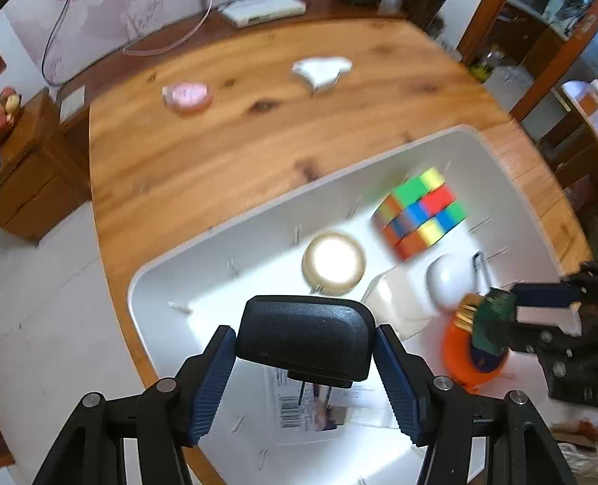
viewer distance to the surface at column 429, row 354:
216 mm
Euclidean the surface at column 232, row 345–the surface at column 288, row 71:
359 mm
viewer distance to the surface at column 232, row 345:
106 mm
